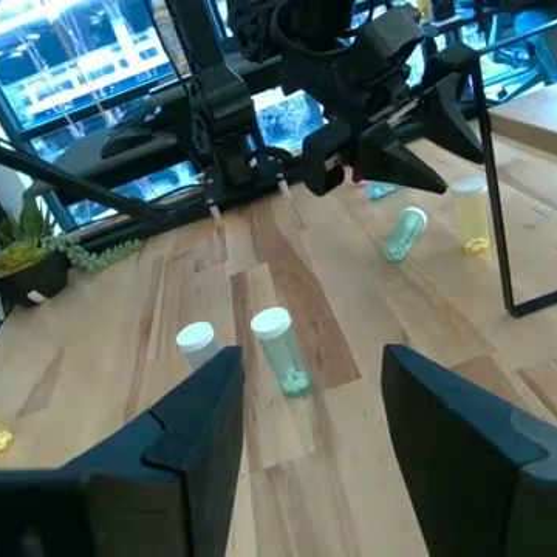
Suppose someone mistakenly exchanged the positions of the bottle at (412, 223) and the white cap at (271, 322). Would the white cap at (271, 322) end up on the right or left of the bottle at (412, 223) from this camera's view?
right
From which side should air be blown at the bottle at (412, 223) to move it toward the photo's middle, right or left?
right
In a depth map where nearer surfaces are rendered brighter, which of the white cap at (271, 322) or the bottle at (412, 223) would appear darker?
the bottle
